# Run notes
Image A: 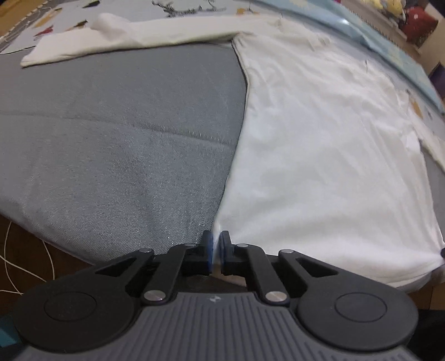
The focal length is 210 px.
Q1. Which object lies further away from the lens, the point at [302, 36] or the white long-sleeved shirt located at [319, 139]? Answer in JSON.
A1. {"result": "point at [302, 36]"}

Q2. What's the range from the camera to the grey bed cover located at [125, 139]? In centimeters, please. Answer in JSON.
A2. {"result_cm": 19.0}

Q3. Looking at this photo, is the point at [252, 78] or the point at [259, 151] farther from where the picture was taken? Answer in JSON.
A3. {"result": "point at [252, 78]"}

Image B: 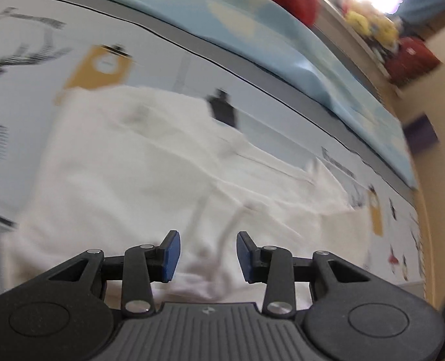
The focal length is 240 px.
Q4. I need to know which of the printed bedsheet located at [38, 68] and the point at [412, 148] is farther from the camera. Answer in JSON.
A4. {"result": "point at [412, 148]"}

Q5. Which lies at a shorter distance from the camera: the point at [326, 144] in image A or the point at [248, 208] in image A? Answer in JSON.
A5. {"result": "point at [248, 208] in image A"}

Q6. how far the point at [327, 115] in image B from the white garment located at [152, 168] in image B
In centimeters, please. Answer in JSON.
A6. {"result_cm": 46.5}

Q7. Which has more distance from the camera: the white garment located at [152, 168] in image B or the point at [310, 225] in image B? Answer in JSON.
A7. {"result": "point at [310, 225] in image B"}

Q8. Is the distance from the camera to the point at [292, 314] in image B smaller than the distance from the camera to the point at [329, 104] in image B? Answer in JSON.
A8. {"result": true}

